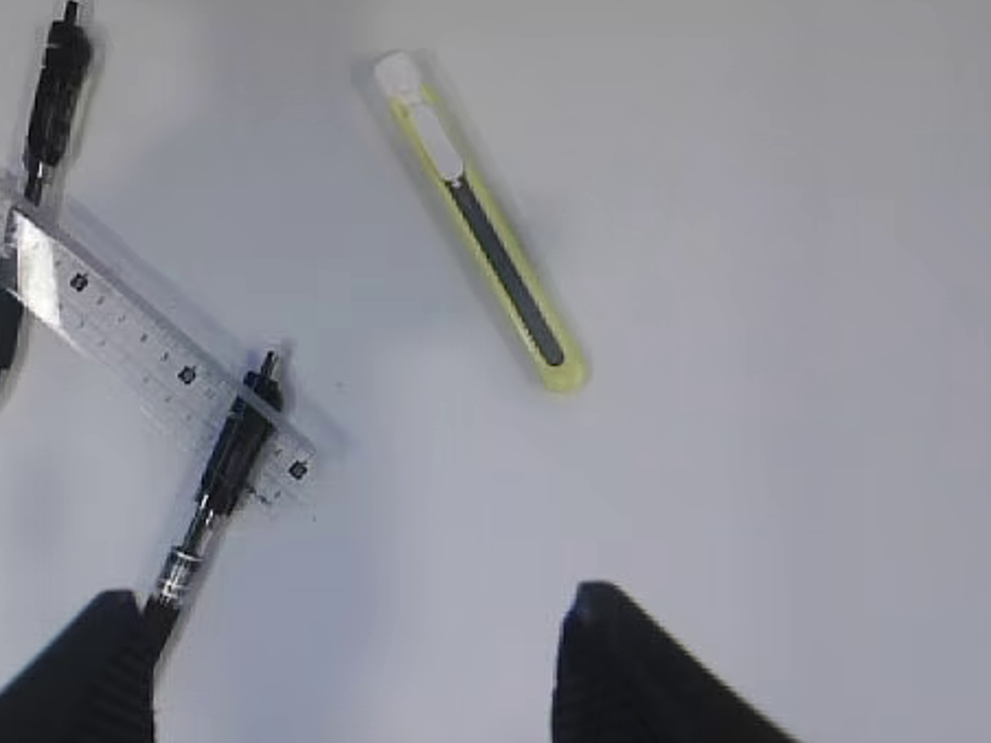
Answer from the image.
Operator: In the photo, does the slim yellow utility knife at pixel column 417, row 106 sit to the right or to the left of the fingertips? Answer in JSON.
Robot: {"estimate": "right"}
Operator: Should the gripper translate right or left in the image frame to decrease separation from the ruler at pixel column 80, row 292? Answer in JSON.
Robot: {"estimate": "left"}
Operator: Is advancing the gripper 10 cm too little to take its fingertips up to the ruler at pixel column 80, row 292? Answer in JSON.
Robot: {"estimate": true}
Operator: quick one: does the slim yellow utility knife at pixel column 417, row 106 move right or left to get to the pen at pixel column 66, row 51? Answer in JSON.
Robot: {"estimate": "left"}
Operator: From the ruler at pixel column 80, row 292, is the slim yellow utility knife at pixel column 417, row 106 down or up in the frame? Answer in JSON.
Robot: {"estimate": "up"}
